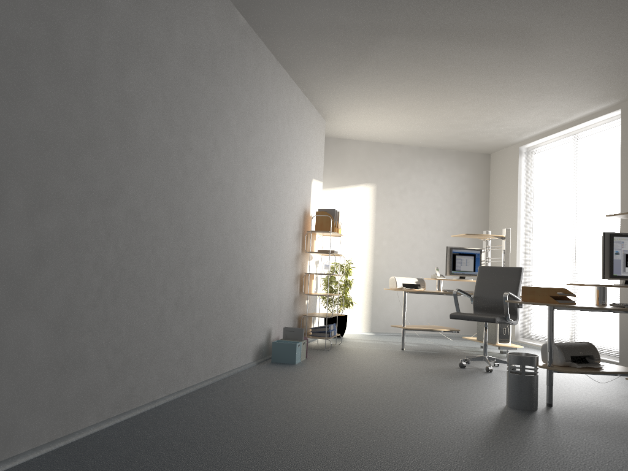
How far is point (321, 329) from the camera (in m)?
6.560
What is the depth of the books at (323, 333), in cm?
660.3
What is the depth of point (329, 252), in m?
6.757
